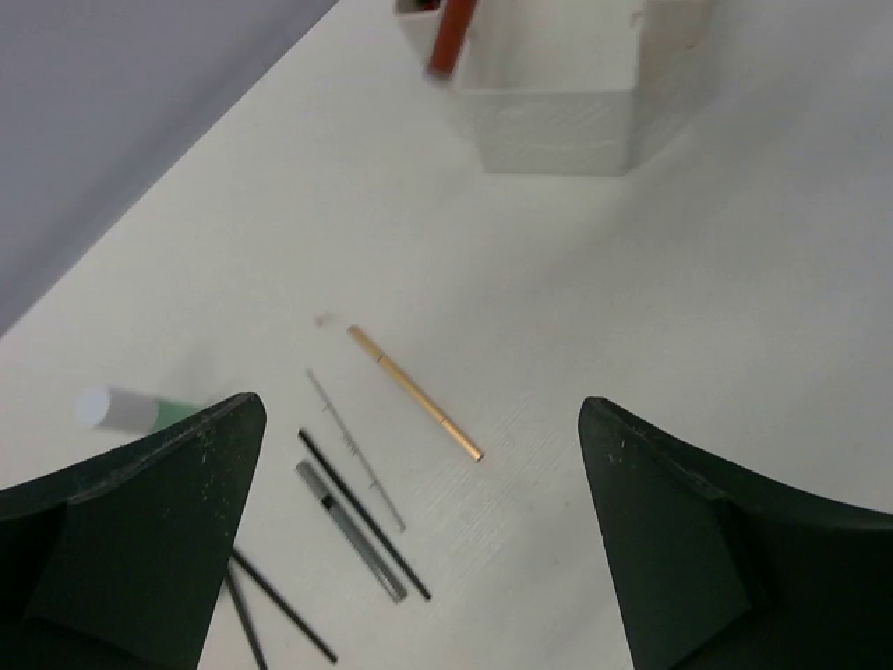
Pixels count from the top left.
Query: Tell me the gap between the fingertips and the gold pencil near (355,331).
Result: 31.0 cm
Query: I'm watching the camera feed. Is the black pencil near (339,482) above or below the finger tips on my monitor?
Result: Below
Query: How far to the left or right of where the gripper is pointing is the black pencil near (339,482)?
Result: Left: 7.3 cm
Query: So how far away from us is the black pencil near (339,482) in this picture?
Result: 42.0 cm
